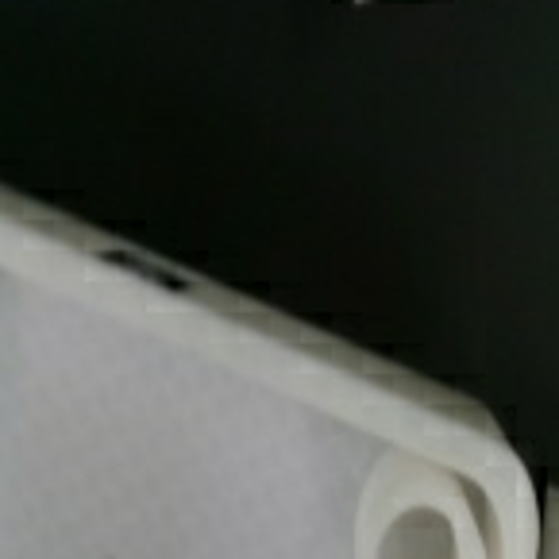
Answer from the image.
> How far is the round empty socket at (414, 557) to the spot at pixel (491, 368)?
approx. 38 mm
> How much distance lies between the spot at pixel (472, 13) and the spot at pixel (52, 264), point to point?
approx. 117 mm
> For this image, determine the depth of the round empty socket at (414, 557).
approx. 167 mm
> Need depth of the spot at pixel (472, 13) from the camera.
approx. 170 mm
